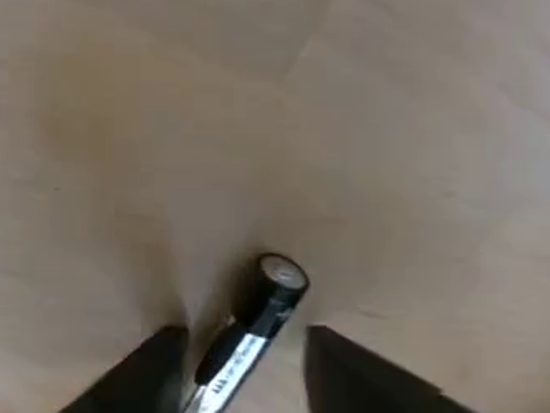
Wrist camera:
How much do the fingers need to go left or right to get in line with the small battery? [centimetres] Number only. Positive means right.
-0.2
Is the small battery higher or lower than the gripper's aim point in the wrist camera, and by what distance? [centimetres] Number only. Count up as positive.
0.6
